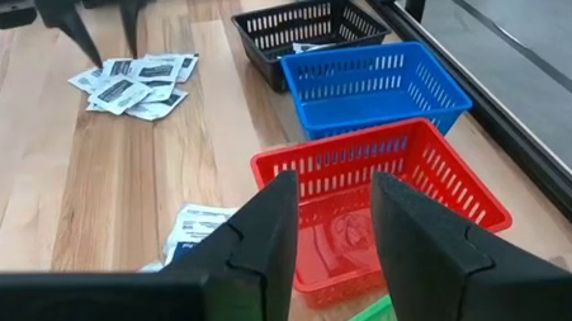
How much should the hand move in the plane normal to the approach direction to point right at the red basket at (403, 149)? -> 8.1 centimeters to the right, 9.4 centimeters down
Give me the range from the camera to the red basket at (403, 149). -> 34.9 centimeters
